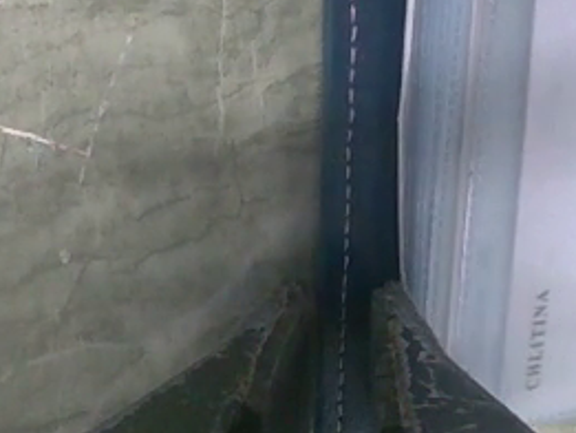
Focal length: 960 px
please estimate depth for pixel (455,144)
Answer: From where the picture was taken, pixel (455,144) is about 14 cm away.
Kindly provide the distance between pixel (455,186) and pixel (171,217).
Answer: The Euclidean distance from pixel (455,186) to pixel (171,217) measures 4 cm.
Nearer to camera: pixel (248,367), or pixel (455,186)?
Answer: Looking at pixel (248,367) and pixel (455,186), the camera sits closer to pixel (248,367).
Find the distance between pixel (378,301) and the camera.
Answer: The camera is separated from pixel (378,301) by 13 cm.
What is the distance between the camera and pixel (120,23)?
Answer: The depth of pixel (120,23) is 13 cm.
